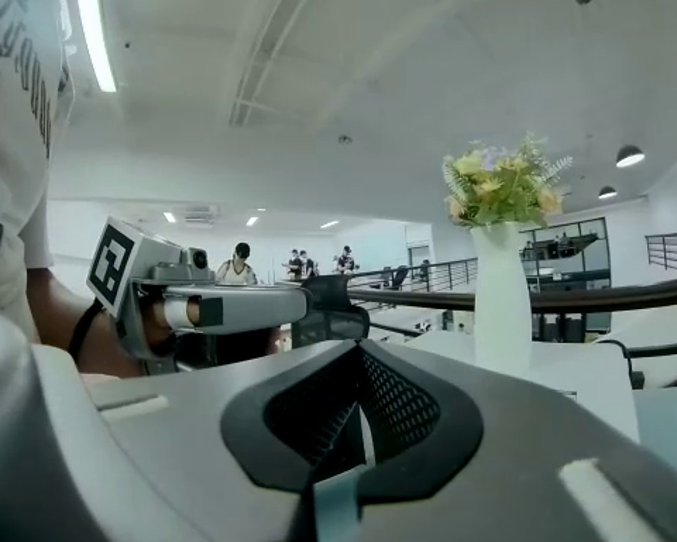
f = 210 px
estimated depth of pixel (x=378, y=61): 1.78 m
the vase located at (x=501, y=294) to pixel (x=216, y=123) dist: 3.88 m
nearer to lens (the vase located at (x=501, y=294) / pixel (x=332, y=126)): the vase located at (x=501, y=294)
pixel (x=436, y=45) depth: 1.46 m
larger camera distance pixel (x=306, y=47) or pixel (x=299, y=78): pixel (x=299, y=78)
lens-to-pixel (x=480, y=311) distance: 0.31 m
